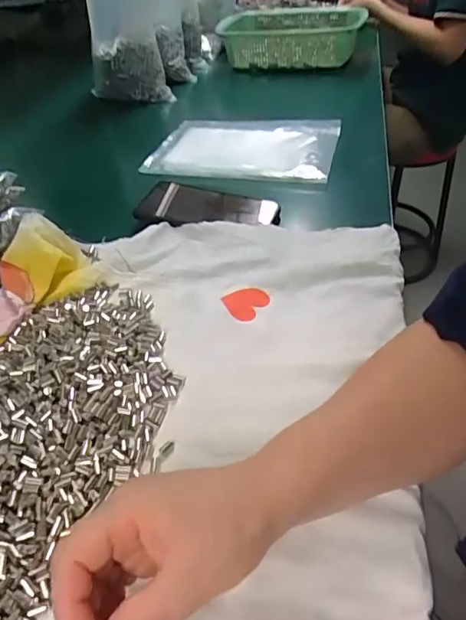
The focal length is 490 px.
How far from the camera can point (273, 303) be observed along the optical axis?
1.513 ft

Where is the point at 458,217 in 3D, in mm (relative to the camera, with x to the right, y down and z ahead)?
(676, -279, 1473)

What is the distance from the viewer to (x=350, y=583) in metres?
0.278

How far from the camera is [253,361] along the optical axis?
40.7 cm

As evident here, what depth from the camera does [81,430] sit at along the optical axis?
1.150 feet

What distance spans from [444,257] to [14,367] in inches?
56.63

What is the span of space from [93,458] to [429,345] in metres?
0.237

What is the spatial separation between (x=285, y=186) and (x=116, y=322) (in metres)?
0.316

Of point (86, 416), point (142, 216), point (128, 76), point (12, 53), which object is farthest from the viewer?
point (12, 53)

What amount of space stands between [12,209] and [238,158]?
31.2 centimetres

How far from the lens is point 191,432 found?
35.9cm

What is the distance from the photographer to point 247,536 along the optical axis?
22.8cm

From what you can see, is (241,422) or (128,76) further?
(128,76)

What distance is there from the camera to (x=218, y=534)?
22.5cm

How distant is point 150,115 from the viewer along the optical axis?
0.979 meters

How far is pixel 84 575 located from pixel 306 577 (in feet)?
0.446

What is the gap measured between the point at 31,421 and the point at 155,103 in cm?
77.3

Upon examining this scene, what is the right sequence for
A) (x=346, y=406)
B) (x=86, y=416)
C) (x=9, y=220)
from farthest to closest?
(x=9, y=220)
(x=86, y=416)
(x=346, y=406)

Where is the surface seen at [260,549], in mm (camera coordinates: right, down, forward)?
(13, 112, 230)

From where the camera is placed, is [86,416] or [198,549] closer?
[198,549]

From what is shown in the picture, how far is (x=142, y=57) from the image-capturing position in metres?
0.886

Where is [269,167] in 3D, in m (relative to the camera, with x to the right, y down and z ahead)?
(0.049, -0.192, 0.660)

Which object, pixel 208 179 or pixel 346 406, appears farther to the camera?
pixel 208 179
